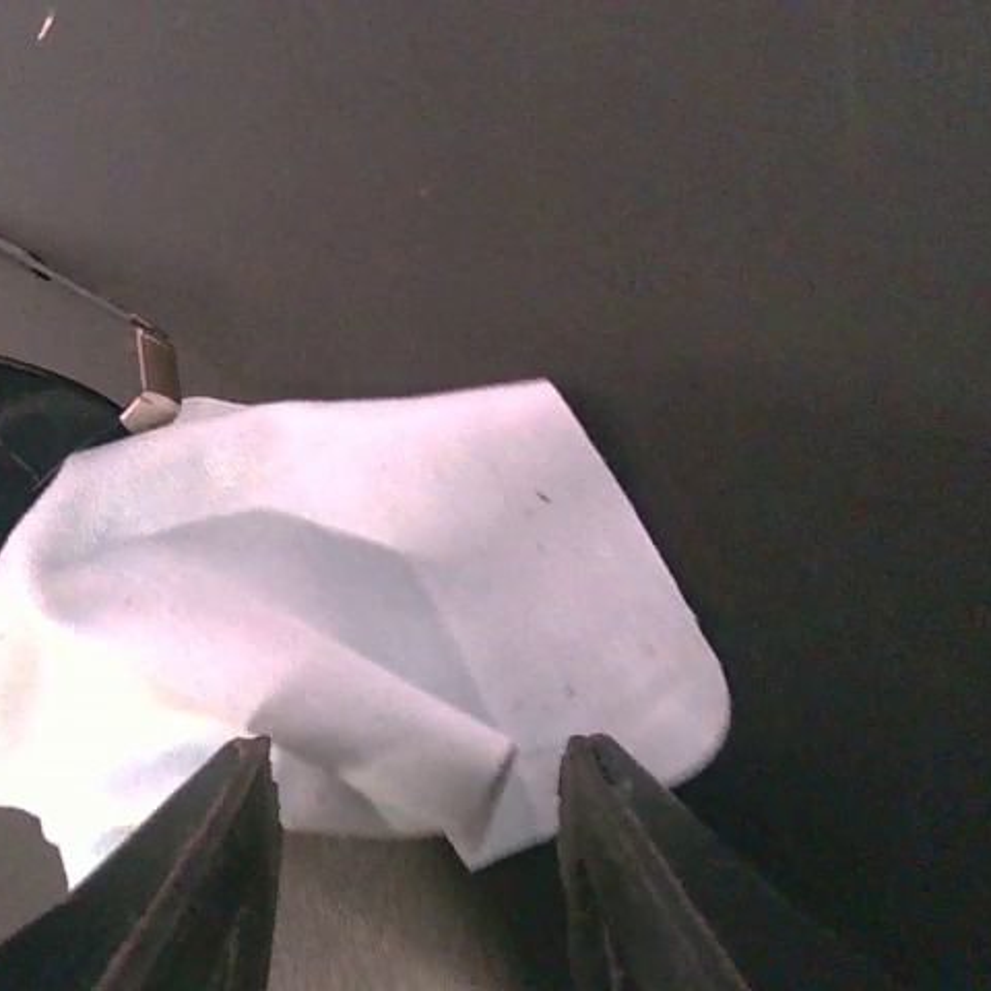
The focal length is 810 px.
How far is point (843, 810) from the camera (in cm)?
8.8
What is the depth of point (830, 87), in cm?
9.9
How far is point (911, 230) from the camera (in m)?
0.093
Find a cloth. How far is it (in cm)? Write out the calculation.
Pixel: (416, 589)
Edges: (326, 403), (348, 832)
Size in the image = √((348 − 326)² + (832 − 403)²) = 430 px
Physical size ≈ 5.8 cm
Depth = focal length × physical size / size in the image = 810 × 5.8 / 430 = 10.9 cm
